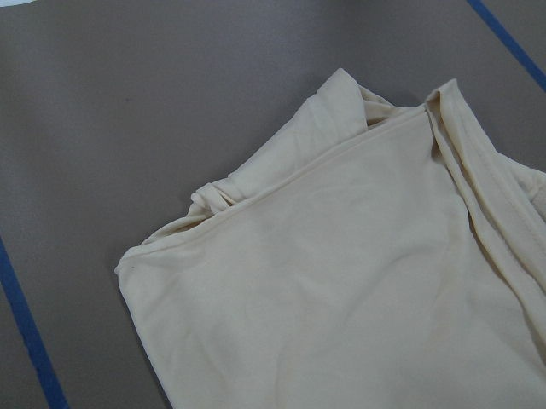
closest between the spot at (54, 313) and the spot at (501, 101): The spot at (54, 313)
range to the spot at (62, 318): 24.8 cm
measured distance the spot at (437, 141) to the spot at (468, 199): 4.6 cm
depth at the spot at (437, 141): 28.2 cm
